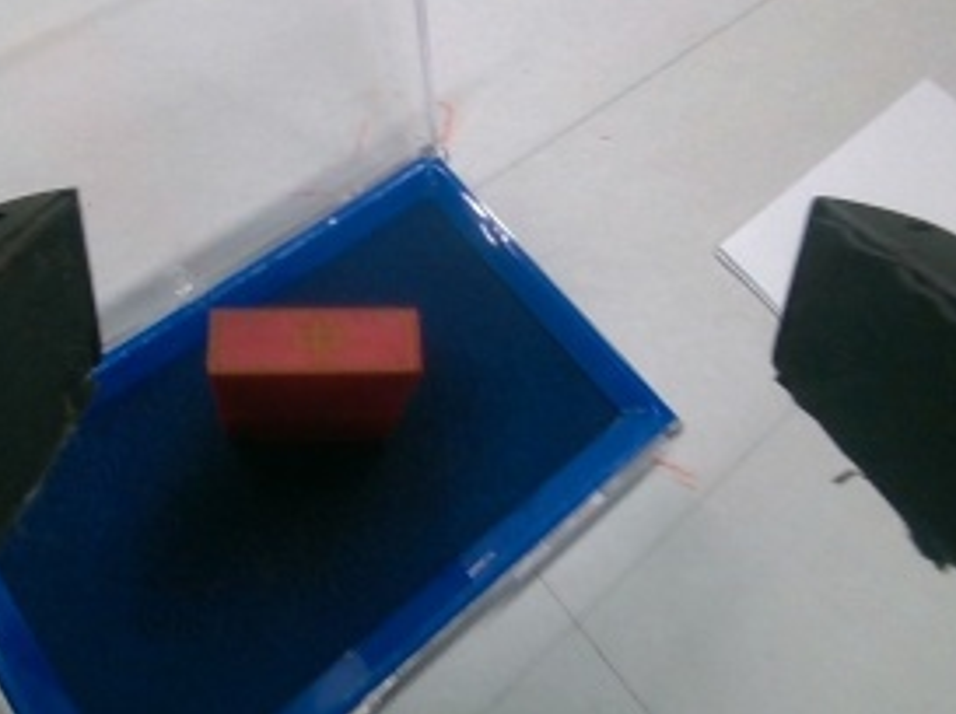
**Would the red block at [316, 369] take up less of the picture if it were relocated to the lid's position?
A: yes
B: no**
A

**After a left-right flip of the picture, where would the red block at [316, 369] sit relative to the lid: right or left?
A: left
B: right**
A

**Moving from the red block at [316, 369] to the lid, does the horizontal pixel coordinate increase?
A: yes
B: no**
B

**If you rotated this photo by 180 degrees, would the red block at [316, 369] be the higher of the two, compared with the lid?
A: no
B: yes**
B

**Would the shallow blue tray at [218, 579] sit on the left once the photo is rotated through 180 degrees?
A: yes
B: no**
B

